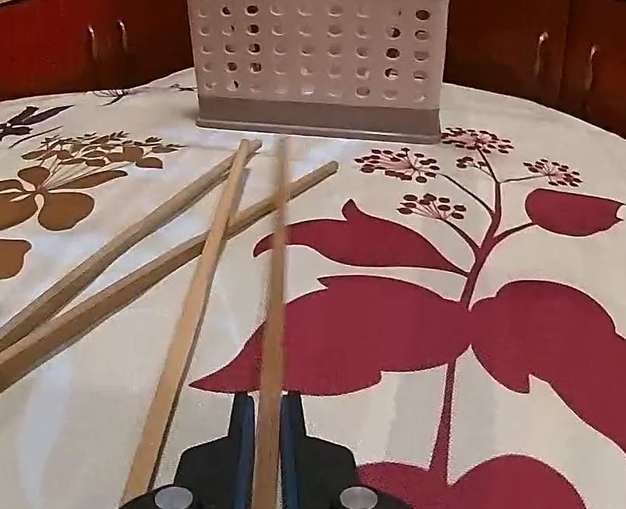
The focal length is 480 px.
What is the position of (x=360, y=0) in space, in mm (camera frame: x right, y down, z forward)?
(34, -166, 279)

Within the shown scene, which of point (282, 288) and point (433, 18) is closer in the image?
point (282, 288)

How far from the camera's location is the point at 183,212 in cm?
23.4

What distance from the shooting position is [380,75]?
1.003 feet

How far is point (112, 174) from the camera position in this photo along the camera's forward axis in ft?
0.929

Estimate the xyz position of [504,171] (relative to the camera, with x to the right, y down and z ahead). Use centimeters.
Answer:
(12.6, -5.6, 29.2)

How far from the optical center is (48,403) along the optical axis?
12.9cm

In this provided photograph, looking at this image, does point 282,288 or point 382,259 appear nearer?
point 282,288

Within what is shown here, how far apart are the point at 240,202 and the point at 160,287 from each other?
0.078m

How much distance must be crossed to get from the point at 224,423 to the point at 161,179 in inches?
7.15

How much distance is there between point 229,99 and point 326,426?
27.6cm

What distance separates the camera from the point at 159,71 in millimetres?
922

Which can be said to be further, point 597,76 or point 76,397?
point 597,76

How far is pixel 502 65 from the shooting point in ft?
2.197

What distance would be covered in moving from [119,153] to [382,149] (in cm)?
18.2

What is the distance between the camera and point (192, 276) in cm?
18.7

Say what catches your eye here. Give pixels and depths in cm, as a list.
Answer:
- pink perforated utensil holder [313,31]: 29.6 cm

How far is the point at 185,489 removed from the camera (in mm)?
77
